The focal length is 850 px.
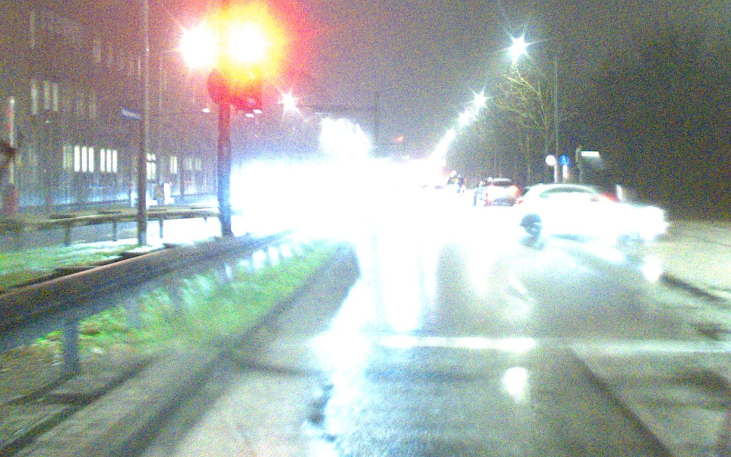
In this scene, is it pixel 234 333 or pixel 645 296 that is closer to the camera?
pixel 234 333

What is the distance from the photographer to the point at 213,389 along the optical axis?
658cm

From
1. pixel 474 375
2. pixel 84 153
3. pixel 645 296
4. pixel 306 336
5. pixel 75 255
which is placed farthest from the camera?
pixel 84 153

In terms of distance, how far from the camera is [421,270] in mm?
15376

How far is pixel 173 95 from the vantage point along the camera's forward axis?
61.2 meters

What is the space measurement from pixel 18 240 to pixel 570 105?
155ft

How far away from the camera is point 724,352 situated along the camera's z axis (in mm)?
7997

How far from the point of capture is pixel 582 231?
23156 mm

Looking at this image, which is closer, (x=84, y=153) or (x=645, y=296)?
(x=645, y=296)

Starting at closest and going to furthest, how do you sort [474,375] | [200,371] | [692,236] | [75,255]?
[200,371] → [474,375] → [75,255] → [692,236]

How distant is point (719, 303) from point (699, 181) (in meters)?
45.8

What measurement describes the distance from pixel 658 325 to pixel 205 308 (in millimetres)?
5010

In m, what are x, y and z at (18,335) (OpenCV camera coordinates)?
(-1.83, 0.54, 4.68)

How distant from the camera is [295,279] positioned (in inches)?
485

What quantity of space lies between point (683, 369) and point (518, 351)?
1584mm

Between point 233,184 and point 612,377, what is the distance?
6.75m

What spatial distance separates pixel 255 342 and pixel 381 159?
40781 mm

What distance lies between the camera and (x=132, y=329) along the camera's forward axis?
317 inches

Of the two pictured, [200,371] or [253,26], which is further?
[253,26]

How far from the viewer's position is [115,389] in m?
6.17

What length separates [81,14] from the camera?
60.3 meters

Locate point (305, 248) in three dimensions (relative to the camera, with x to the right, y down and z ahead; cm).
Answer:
(-118, 38, 1702)

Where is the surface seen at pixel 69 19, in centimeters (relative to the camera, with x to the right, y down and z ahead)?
(-2121, -1428, 6220)
